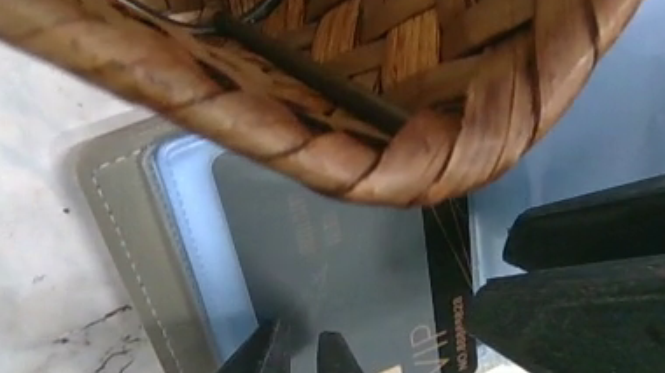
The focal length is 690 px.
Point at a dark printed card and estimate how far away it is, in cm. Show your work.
Position in the image: (378, 275)
Endpoints: (253, 305), (468, 241)
Apparent size = √((468 - 253)² + (305 - 241)²) = 224 px
Actual size ≈ 5.3 cm
Distance = focal length · actual size / apparent size = 690 · 5.3 / 224 = 16.3 cm
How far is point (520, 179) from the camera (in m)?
0.16
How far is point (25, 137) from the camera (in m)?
0.12
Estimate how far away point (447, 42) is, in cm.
7.5
